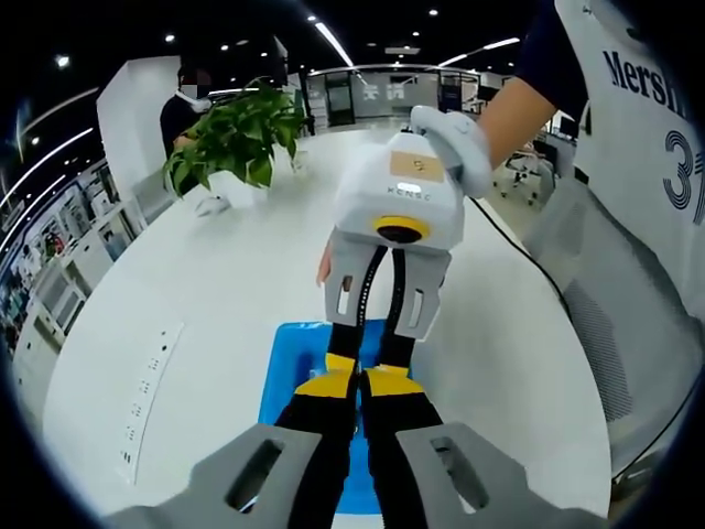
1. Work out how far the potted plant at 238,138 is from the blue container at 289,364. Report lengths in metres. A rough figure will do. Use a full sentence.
Measured in 3D, the distance from the potted plant at 238,138 to the blue container at 289,364 is 0.47 m.
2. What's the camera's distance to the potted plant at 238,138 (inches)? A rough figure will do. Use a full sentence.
The potted plant at 238,138 lies at roughly 16 in from the camera.
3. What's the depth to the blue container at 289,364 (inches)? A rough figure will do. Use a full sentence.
The z-distance from the camera to the blue container at 289,364 is 8 in.
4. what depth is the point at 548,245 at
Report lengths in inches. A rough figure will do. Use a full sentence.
The point at 548,245 lies at roughly 12 in from the camera.
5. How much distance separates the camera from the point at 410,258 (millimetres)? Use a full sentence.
The camera sees the point at 410,258 at a depth of 157 mm.
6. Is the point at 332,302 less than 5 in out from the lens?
no
